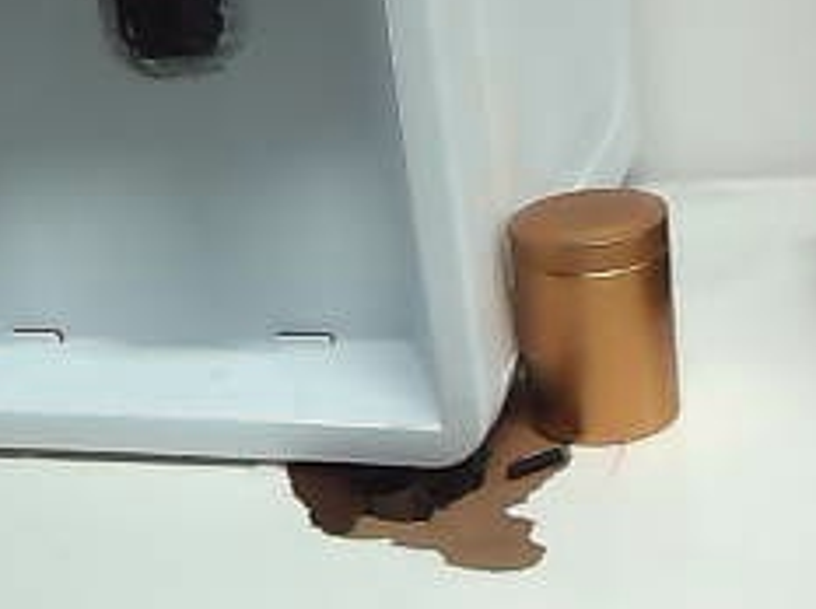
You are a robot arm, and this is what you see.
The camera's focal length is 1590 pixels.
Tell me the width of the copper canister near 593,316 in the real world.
Just about 4.5 cm.
